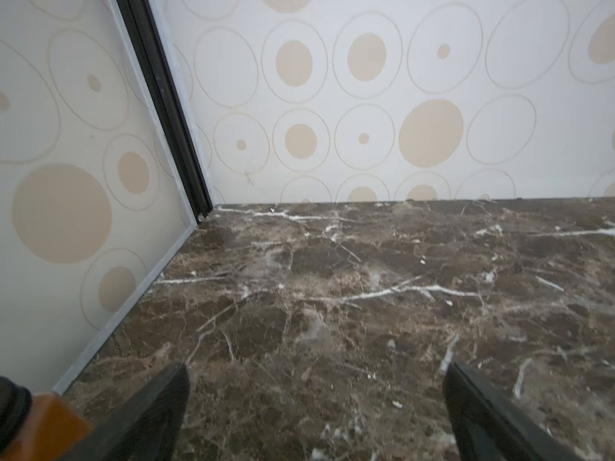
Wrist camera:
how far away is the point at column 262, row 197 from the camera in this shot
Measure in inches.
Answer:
Maybe 20.7 inches.
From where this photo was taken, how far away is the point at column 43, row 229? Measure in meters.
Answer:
Maybe 0.280 meters.
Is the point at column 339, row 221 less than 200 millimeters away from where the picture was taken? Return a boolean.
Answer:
false
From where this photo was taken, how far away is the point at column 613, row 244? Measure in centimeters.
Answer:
The point at column 613, row 244 sits about 31.7 centimeters away.
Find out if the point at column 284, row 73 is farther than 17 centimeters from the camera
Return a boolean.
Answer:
true
